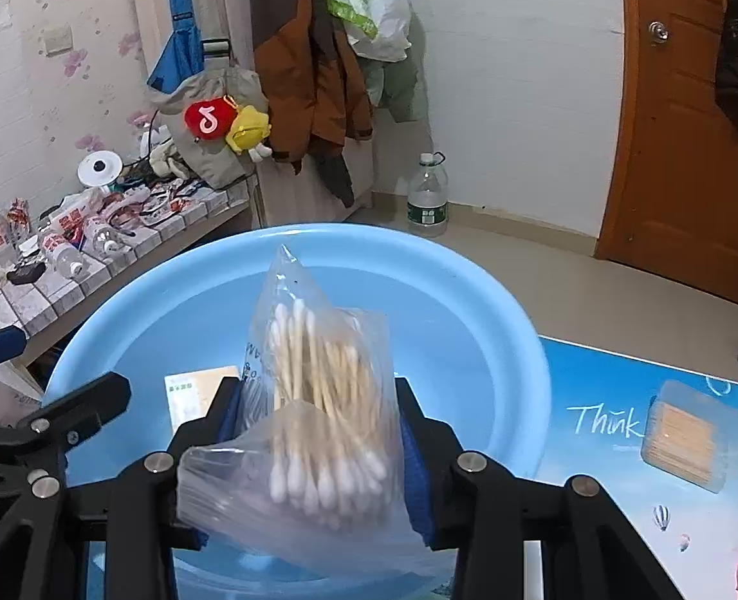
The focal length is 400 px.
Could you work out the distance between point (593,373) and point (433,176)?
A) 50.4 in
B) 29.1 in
A) 50.4 in
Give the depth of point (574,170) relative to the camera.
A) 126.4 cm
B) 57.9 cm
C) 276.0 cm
A) 126.4 cm
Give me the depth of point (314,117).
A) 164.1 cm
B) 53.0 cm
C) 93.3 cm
C) 93.3 cm
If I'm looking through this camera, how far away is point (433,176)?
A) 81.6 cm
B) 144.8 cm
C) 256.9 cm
B) 144.8 cm
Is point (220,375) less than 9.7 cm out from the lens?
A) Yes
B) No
B) No
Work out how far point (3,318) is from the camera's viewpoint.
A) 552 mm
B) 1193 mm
A) 552 mm
